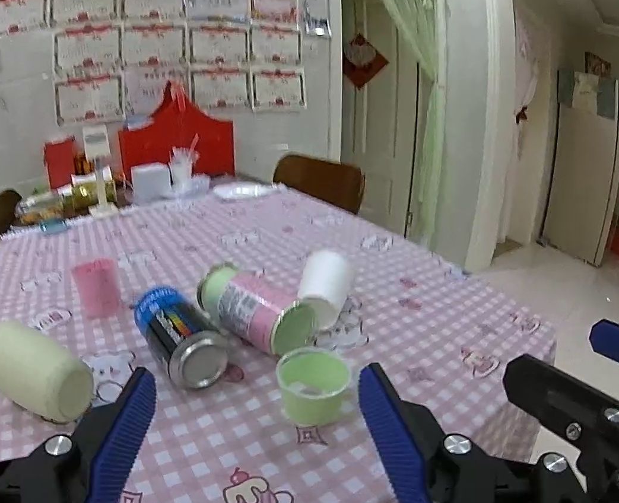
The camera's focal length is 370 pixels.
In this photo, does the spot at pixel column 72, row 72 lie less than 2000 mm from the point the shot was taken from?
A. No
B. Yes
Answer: B. Yes
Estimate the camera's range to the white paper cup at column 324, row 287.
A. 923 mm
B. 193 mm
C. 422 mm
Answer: C. 422 mm
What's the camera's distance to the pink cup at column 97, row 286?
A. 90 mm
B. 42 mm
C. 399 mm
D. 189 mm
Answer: C. 399 mm
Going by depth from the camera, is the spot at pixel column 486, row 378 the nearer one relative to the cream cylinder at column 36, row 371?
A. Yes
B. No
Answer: B. No
